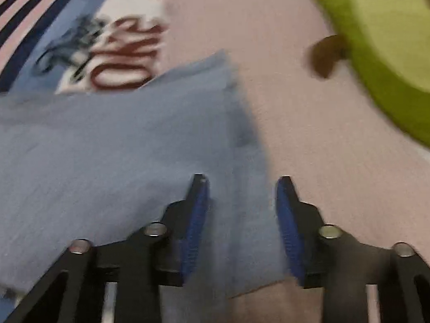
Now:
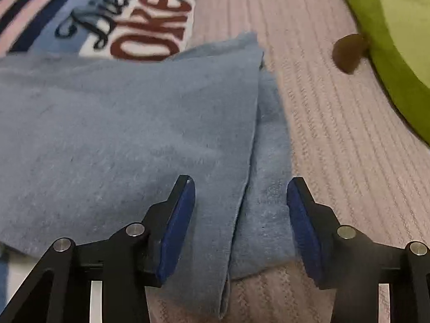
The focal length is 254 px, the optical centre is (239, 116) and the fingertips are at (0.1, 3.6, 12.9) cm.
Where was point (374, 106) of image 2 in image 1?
[355, 108]
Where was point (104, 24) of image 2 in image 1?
[80, 56]
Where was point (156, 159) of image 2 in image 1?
[135, 189]
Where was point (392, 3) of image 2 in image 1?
out of view
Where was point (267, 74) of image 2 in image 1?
[241, 90]
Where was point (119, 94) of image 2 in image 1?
[97, 127]
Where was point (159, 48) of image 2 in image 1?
[134, 75]
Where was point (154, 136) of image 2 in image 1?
[132, 166]
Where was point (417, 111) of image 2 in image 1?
[401, 107]
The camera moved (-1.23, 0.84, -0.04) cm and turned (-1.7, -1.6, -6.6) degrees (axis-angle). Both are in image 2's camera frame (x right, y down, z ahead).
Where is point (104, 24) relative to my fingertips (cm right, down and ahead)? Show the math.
Same point in image 1: (80, 56)
Lens distortion: too large to triangulate
Depth ≈ 26.9 cm
Right of the camera ≈ -16.7 cm
Down from the camera ≈ -11.4 cm
Offset = (right, down, depth) − fingertips = (-16.7, -11.4, 26.9) − (0.1, 3.6, 12.9) = (-16.8, -15.0, 14.0) cm
Between the fingers? no
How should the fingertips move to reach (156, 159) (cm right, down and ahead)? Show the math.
Same point in image 1: (135, 189)
Lens distortion: too large to triangulate
Depth ≈ 14.2 cm
Right of the camera ≈ -4.8 cm
Down from the camera ≈ 2.5 cm
Offset = (right, down, depth) − fingertips = (-4.8, 2.5, 14.2) − (0.1, 3.6, 12.9) = (-4.9, -1.1, 1.3) cm
Between the fingers? no
